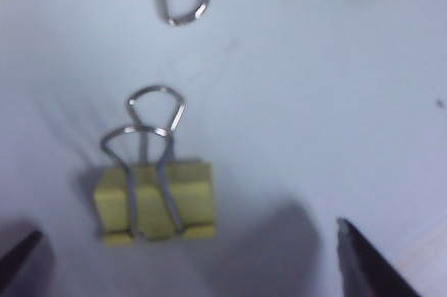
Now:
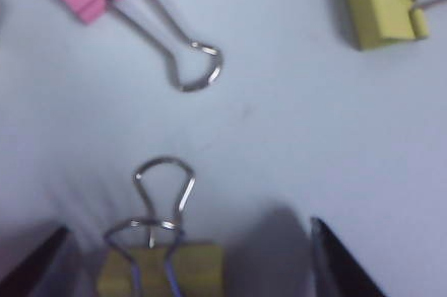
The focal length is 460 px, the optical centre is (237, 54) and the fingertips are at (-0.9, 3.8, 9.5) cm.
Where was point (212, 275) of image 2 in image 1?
[201, 186]
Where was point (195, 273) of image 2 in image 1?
[185, 183]
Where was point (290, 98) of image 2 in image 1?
[274, 31]
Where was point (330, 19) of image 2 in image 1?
out of view
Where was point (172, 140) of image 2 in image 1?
[162, 70]
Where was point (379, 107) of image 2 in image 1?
[358, 38]
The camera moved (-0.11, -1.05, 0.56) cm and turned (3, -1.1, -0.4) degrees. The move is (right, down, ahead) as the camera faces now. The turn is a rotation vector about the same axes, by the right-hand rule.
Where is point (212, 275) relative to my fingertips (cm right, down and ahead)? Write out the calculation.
Match in image 1: (201, 186)
Lens distortion: small
Corrected for the turn = (201, 186) rotated by (-3, 1.1, 0.4) degrees = (208, 212)
Parallax in y = 212 - 275 = -63 px
Pixels from centre = 212 - 54 = 158 px
Depth = (focal length × move down - pixels from centre × move ahead) / parallax = (460 × (-1.05) - 158 × 0.56) / (-63) = (-483 - 88.48) / (-63) = -571.48 / (-63) = 9.1 cm
Right of the camera = (x - centre x) × depth / focal length = (212 - 237) × 9.1 / 460 = -0.5 cm
Down from the camera = (y - centre y) × depth / focal length = (275 - 54) × 9.1 / 460 = 4.4 cm
Offset = (right, down, depth) - fingertips = (-0.5, 4.4, 9.1) - (-0.9, 3.8, 9.5) = (0.4, 0.6, -0.4) cm
Is that point where the fingertips would close? yes
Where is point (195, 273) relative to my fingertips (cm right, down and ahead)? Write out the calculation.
Match in image 1: (185, 183)
Lens distortion: small
Corrected for the turn = (185, 183) rotated by (-3, 1.1, 0.4) degrees = (192, 209)
Parallax in y = 209 - 273 = -64 px
Pixels from centre = 209 - 54 = 155 px
Depth = (focal length × move down - pixels from centre × move ahead) / parallax = (460 × (-1.05) - 155 × 0.56) / (-64) = (-483 - 86.8) / (-64) = -569.8 / (-64) = 8.9 cm
Right of the camera = (x - centre x) × depth / focal length = (195 - 237) × 8.9 / 460 = -0.8 cm
Down from the camera = (y - centre y) × depth / focal length = (273 - 54) × 8.9 / 460 = 4.2 cm
Offset = (right, down, depth) - fingertips = (-0.8, 4.2, 8.9) - (-0.9, 3.8, 9.5) = (0.1, 0.4, -0.6) cm
Is that point where the fingertips would close? yes
